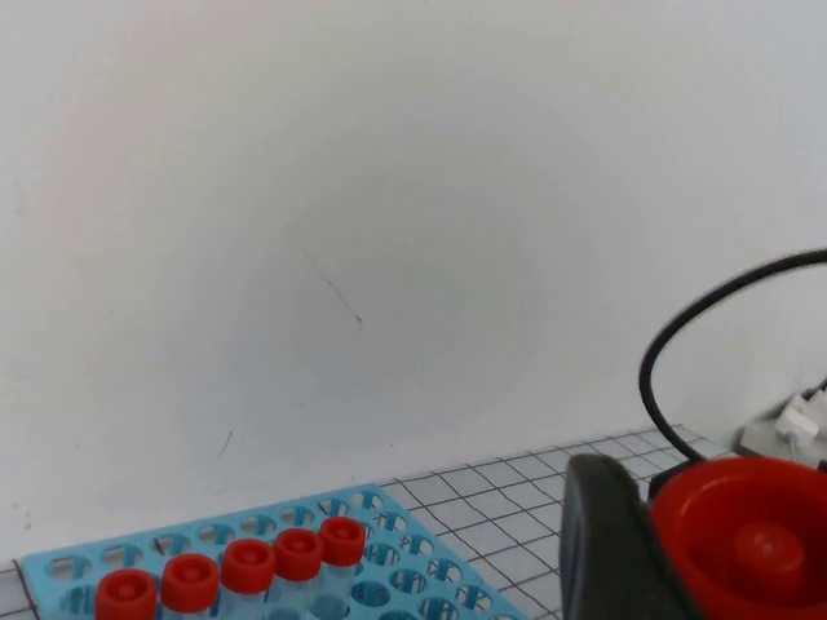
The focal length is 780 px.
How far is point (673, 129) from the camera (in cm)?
81.5
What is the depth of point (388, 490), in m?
0.744
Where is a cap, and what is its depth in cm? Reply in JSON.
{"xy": [248, 565], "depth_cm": 44.2}
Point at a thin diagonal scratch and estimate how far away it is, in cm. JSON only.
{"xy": [308, 257], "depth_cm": 61.3}
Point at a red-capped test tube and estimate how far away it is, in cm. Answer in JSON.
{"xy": [190, 574], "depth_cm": 42.8}
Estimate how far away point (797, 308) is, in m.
1.133
